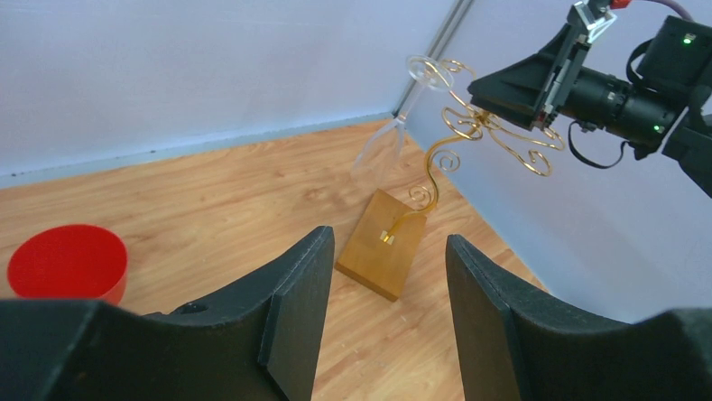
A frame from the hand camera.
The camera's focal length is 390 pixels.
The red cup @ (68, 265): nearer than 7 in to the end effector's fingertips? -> no
